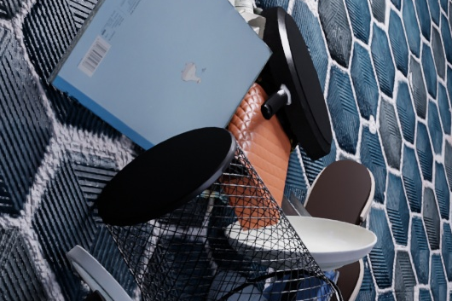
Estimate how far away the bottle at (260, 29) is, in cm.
109.5
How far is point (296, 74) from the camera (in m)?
1.030
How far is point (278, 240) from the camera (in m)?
0.930
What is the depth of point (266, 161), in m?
0.938
